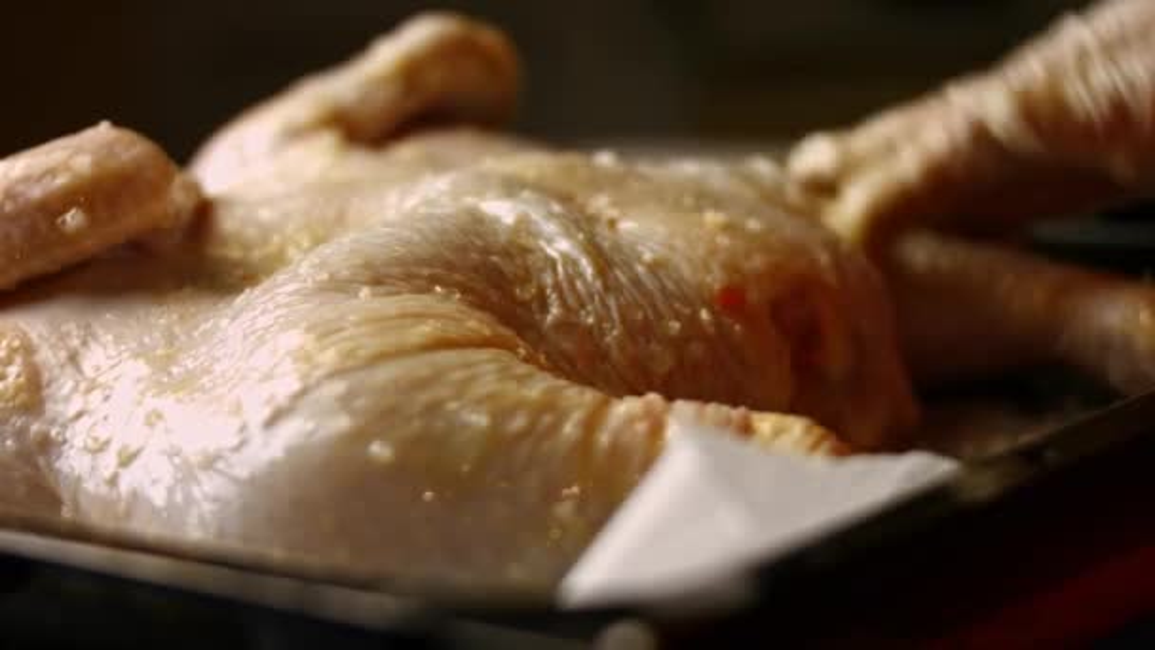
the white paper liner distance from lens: 50.3 cm
